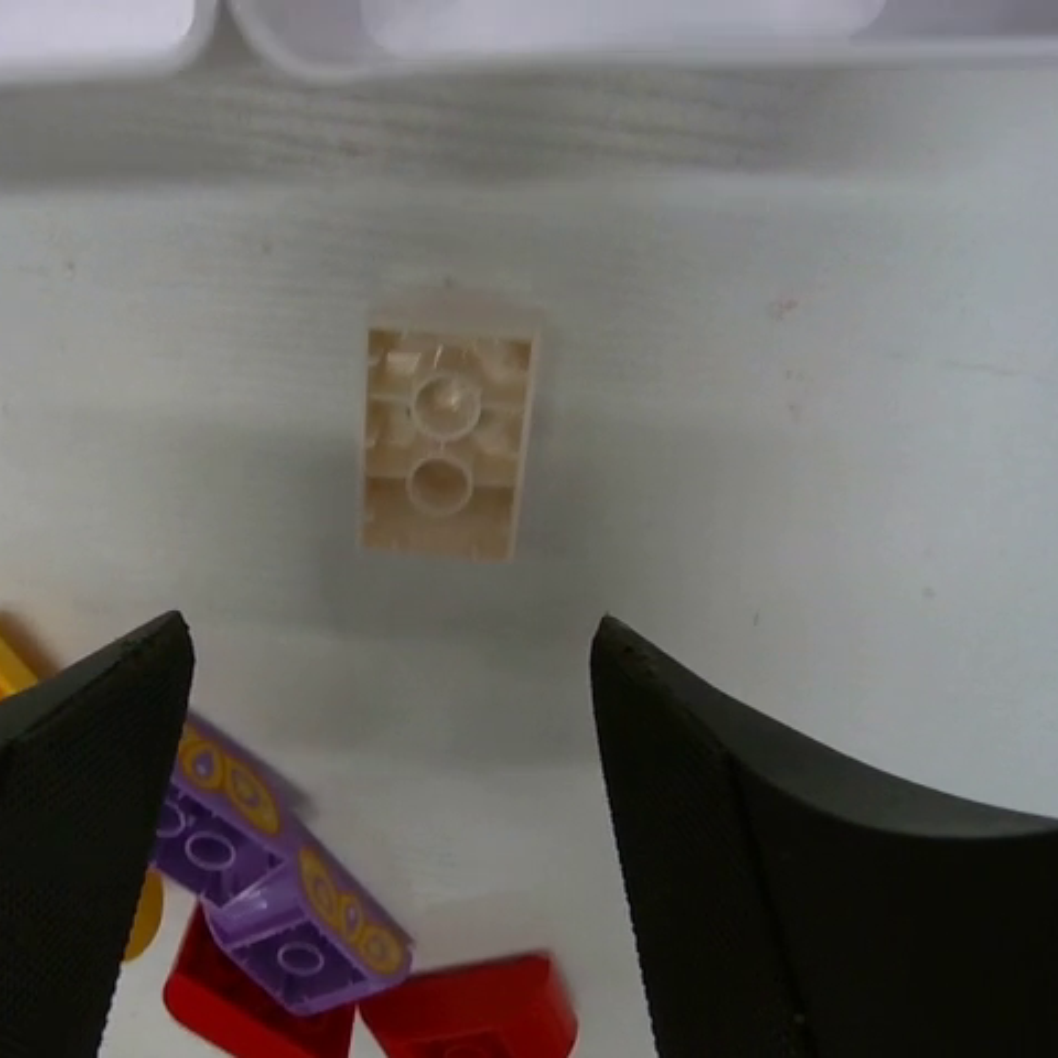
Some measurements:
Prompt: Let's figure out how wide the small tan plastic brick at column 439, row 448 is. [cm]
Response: About 3.1 centimetres, judging by the image.

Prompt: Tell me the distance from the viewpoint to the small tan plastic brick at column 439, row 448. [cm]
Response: 16.5 centimetres from the camera.

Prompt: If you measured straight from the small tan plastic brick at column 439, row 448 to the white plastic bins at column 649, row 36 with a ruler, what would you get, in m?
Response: I get 0.079 metres.

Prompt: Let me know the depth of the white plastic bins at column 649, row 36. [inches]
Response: Maybe 5.7 inches.

